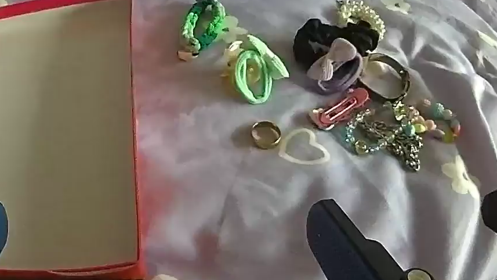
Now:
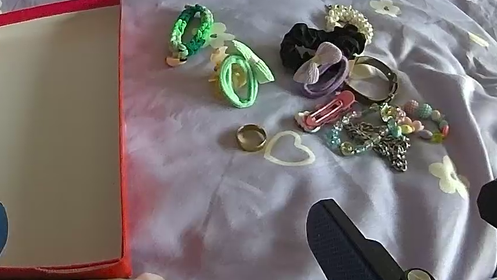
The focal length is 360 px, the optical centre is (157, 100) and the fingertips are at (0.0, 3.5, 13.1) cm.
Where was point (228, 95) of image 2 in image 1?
[242, 91]
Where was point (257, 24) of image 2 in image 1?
[270, 19]
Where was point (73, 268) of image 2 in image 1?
[85, 271]
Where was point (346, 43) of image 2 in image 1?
[359, 39]
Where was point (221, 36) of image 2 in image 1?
[233, 30]
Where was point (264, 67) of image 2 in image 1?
[279, 62]
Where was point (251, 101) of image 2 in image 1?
[265, 98]
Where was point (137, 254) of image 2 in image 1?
[151, 256]
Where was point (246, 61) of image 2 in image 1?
[261, 56]
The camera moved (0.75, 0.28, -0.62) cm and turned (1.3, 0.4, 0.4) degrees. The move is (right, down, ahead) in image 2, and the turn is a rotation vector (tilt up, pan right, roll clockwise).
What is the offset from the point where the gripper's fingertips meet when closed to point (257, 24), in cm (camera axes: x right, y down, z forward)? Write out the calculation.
Match in image 1: (270, 19)
Lens distortion: small
Without the rotation = (270, 19) rotated by (-1.3, -0.4, -0.4) degrees = (266, 27)
Parallax in x = 266 - 257 = 9 px, too small to triangulate
Depth by eye ≈ 35.2 cm
Right of the camera ≈ 10.3 cm
Down from the camera ≈ -7.7 cm
Offset = (right, down, depth) - fingertips = (10.3, -7.7, 35.2) - (0.0, 3.5, 13.1) = (10.3, -11.2, 22.1) cm
Between the fingers? no
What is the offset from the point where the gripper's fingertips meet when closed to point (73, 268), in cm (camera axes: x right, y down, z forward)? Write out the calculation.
Match in image 1: (85, 271)
Lens distortion: too large to triangulate
Depth by eye ≈ 16.9 cm
Right of the camera ≈ -4.4 cm
Down from the camera ≈ 8.7 cm
Offset = (right, down, depth) - fingertips = (-4.4, 8.7, 16.9) - (0.0, 3.5, 13.1) = (-4.4, 5.2, 3.8) cm
Between the fingers? no
